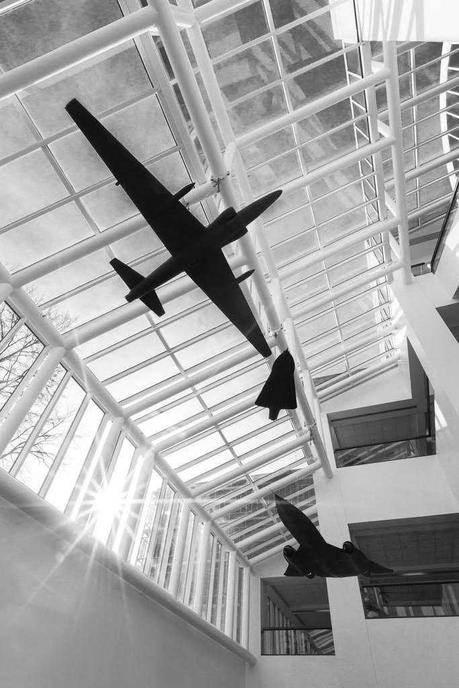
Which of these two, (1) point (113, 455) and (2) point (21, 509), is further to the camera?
(1) point (113, 455)

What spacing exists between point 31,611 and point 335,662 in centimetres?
1245

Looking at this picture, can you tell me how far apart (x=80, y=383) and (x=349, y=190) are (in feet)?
35.0

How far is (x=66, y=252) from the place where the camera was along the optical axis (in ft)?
29.6

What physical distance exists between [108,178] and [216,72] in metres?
3.97

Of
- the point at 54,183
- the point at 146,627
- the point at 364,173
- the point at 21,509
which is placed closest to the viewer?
the point at 21,509

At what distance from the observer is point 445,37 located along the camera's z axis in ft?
28.5

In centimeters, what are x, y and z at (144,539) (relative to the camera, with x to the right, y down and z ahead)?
(-244, 559, 1347)

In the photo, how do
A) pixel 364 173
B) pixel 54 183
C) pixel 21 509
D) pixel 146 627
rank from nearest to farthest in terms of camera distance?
1. pixel 21 509
2. pixel 54 183
3. pixel 146 627
4. pixel 364 173

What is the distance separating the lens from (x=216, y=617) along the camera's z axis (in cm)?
1720

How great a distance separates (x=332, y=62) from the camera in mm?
12469

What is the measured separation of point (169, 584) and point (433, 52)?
17529 mm

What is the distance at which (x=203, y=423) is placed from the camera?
14.5m

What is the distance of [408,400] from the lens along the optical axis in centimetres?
2252

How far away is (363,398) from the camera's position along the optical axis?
23.4 m

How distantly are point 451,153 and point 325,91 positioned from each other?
6108 mm

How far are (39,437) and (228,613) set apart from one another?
12117mm

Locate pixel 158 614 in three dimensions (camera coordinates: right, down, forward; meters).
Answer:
(-1.75, 6.65, 11.57)

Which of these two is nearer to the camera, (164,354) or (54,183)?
(54,183)

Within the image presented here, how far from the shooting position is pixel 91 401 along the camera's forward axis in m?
12.3

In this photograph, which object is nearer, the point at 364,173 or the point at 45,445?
the point at 45,445

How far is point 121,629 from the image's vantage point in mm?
9812

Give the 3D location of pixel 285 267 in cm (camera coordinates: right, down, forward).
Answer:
(195, -268, 1642)
